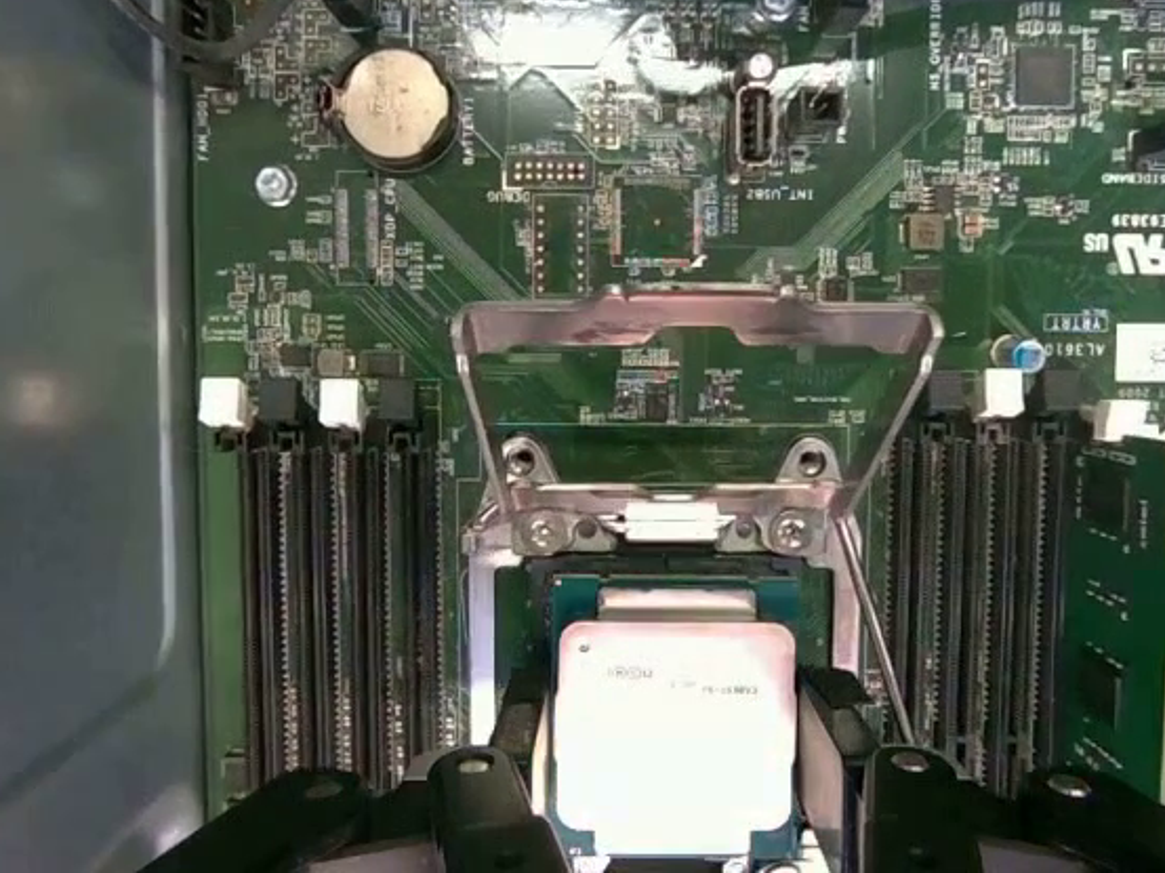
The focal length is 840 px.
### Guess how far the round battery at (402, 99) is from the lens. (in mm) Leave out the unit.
153

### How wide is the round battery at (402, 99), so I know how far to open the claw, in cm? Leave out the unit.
2.1

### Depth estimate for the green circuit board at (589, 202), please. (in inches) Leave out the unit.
6.3

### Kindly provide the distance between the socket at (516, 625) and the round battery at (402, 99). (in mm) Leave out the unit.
102

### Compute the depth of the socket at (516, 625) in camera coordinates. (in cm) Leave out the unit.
16.2

